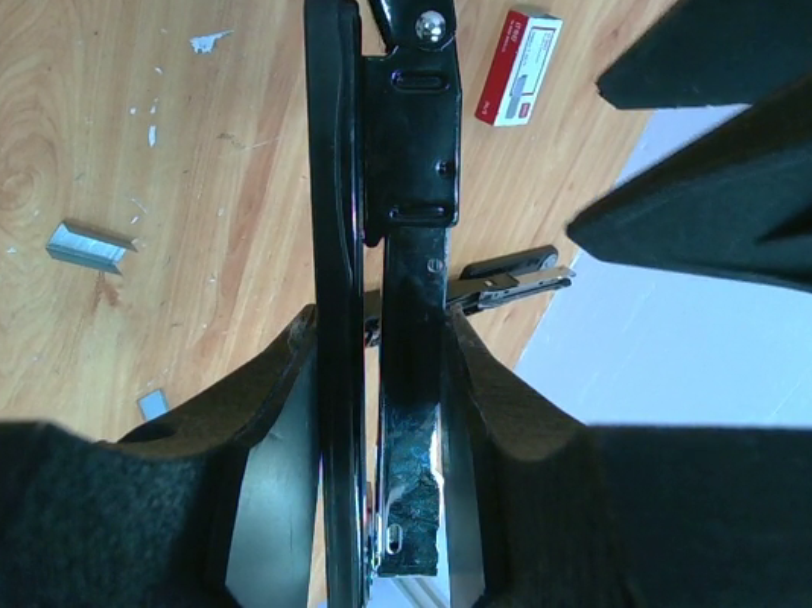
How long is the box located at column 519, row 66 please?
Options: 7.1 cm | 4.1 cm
7.1 cm

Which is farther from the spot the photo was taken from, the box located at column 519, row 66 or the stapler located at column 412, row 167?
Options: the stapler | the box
the box

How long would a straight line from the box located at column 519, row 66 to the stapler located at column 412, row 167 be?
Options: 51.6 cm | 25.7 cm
25.7 cm

